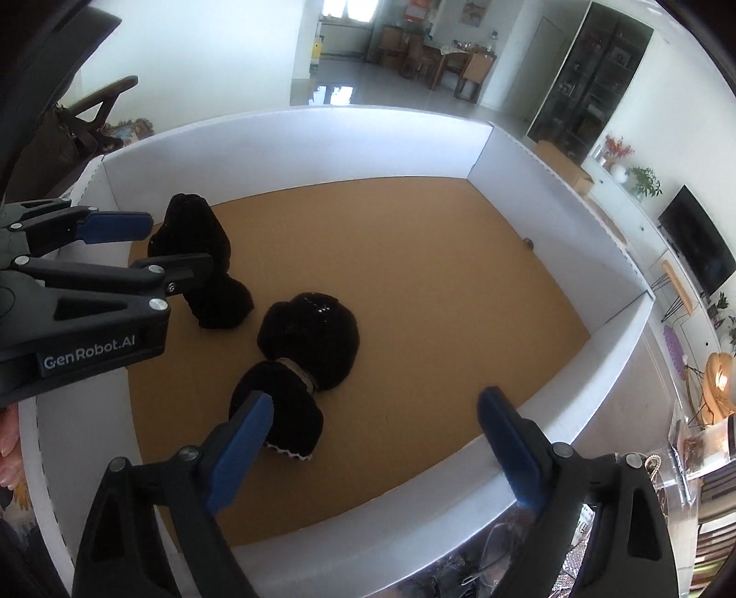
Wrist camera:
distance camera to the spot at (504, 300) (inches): 9.6
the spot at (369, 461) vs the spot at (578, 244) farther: spot at (578, 244)
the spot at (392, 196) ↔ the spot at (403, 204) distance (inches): 0.6
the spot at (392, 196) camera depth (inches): 11.2
